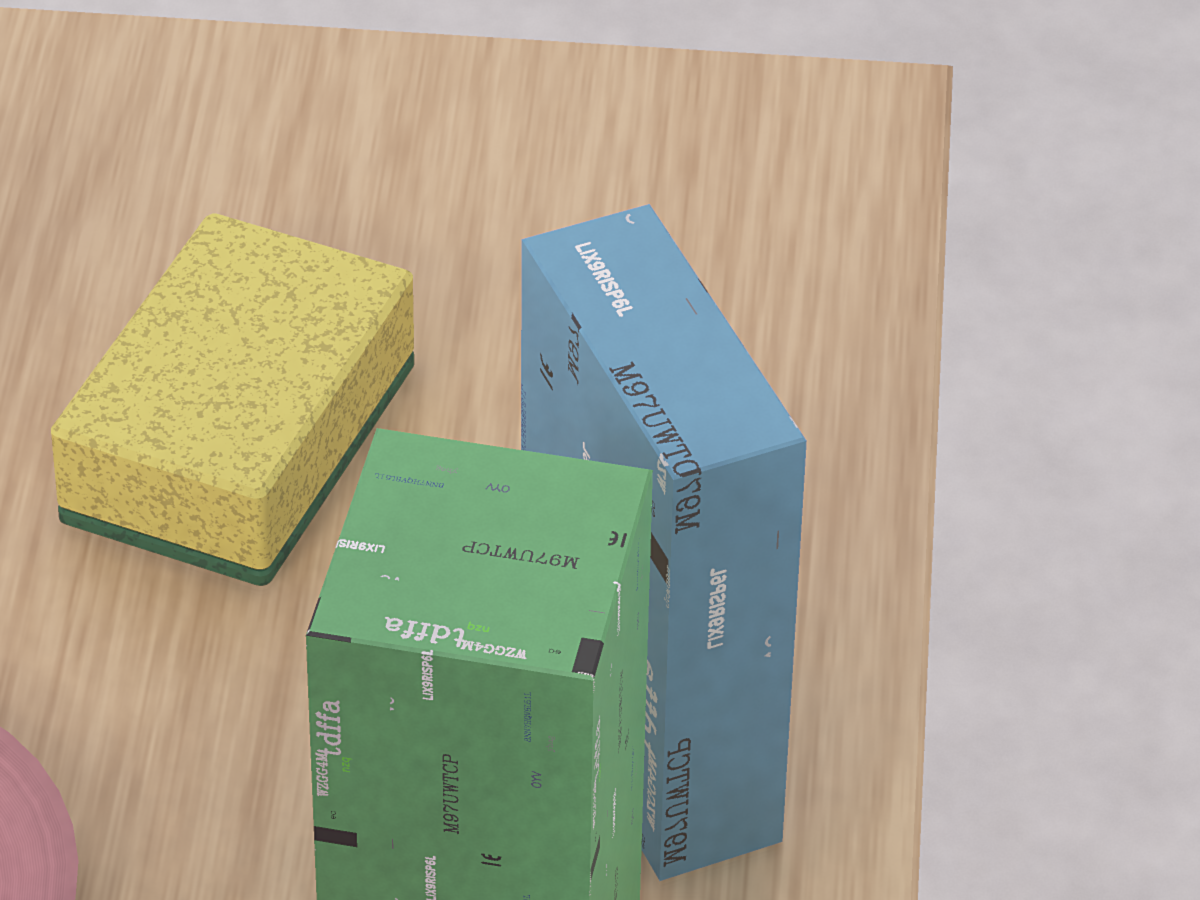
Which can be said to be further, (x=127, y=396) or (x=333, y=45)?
(x=333, y=45)

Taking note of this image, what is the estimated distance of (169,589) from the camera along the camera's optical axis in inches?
55.55

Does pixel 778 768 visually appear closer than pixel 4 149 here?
Yes

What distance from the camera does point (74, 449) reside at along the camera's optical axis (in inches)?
55.27

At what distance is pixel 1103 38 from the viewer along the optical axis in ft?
9.259

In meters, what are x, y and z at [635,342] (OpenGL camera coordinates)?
(0.009, 0.028, -1.260)

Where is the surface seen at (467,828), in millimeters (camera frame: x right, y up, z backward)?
(-32, -92, -1180)

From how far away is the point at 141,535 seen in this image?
141.9 centimetres

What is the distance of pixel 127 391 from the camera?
1.415 meters

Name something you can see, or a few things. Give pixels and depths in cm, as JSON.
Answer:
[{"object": "box", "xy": [714, 515], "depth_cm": 124.0}]

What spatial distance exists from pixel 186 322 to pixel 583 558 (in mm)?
306

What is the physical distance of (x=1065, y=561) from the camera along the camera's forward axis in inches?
98.97

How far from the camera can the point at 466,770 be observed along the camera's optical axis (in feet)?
3.823

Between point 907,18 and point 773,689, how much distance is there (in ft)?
5.164

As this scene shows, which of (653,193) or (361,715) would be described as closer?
(361,715)

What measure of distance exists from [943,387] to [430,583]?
4.826 ft

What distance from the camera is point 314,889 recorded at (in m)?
1.329

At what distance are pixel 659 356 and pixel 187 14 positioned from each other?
5.273ft
